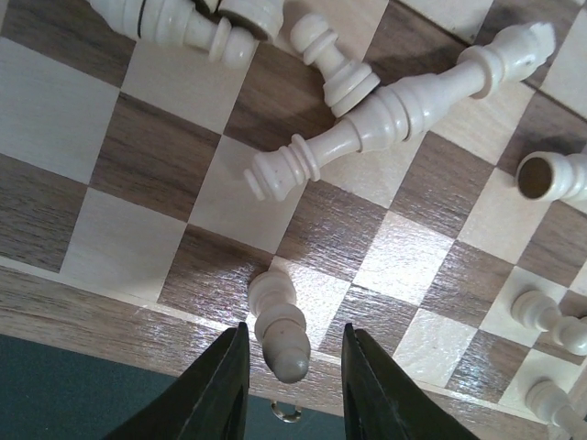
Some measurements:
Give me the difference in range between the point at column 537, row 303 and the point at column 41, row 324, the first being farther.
0.026 metres.
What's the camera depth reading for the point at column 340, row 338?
0.136 metres.
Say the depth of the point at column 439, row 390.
0.152 metres.
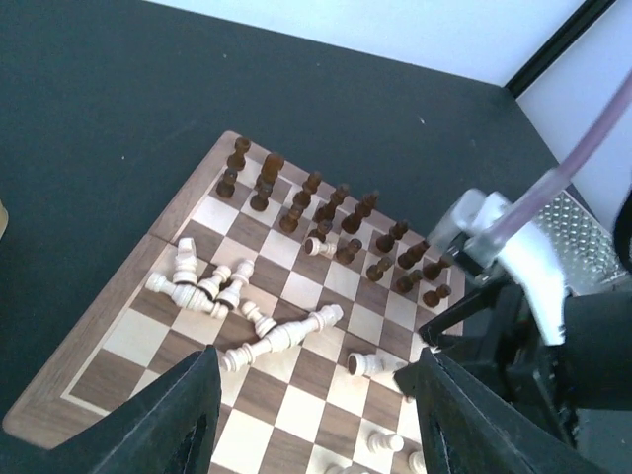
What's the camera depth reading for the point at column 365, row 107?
0.545 metres.
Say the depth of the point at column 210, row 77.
0.448 metres.
